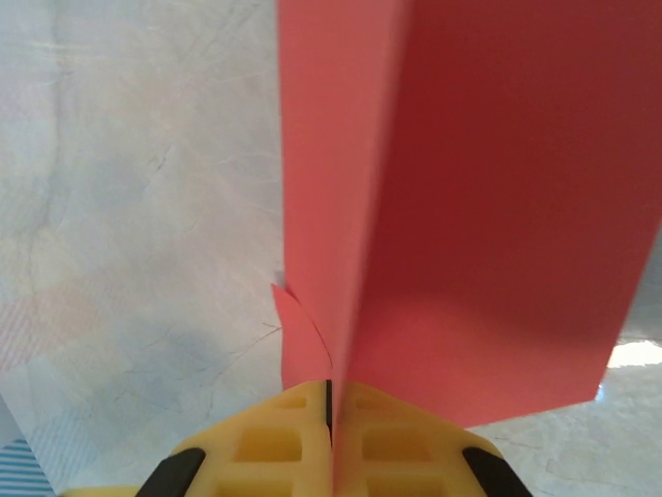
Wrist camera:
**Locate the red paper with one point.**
[465, 207]

